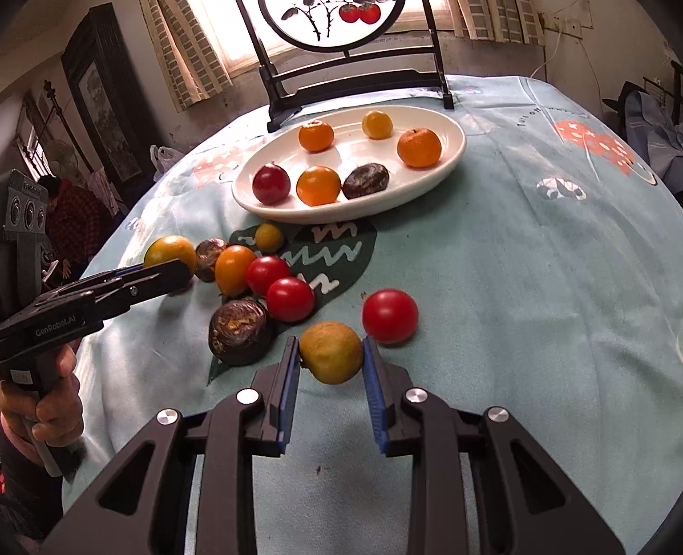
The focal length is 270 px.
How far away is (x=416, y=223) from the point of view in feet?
0.678

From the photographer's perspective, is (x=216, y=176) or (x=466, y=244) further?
(x=216, y=176)

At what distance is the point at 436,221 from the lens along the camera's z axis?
202mm

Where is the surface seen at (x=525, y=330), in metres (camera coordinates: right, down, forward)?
(0.105, 0.030, 0.129)

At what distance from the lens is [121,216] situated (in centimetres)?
147.7

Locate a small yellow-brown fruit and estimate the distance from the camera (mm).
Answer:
[331, 352], 107 mm

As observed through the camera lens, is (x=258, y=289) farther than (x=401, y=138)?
No

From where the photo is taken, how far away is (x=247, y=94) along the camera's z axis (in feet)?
3.443

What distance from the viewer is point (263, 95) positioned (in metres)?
1.049

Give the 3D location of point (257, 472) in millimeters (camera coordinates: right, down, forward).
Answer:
(-44, 106, 116)

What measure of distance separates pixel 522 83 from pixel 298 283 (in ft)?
2.222

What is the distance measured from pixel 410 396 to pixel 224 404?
58 mm

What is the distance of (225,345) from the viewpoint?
15.5 centimetres

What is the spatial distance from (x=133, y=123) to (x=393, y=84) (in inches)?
59.68

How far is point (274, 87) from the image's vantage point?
46.8 centimetres

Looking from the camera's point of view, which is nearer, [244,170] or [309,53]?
[244,170]

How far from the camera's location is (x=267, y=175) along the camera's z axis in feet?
0.808

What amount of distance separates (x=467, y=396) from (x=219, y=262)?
0.629 ft
